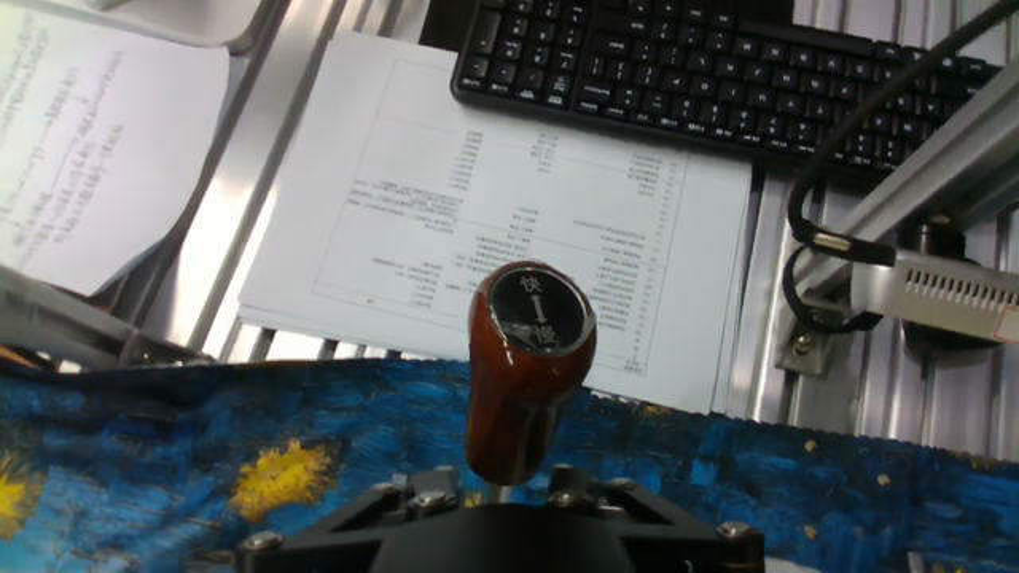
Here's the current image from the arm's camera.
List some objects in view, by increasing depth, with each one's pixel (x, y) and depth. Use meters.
- blue painted cloth: [136, 470], 0.418 m
- white printed paper: [397, 198], 0.475 m
- black keyboard: [696, 77], 0.481 m
- white printed paper: [105, 134], 0.489 m

